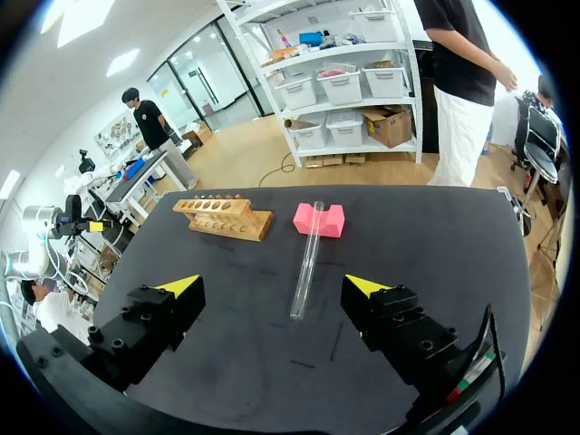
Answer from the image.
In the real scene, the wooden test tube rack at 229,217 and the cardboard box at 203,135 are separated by 4.004m, point to point.
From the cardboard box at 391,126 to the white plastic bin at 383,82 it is 0.346m.
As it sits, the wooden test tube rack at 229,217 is 0.086m tall.
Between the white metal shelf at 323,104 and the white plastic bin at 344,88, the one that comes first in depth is the white plastic bin.
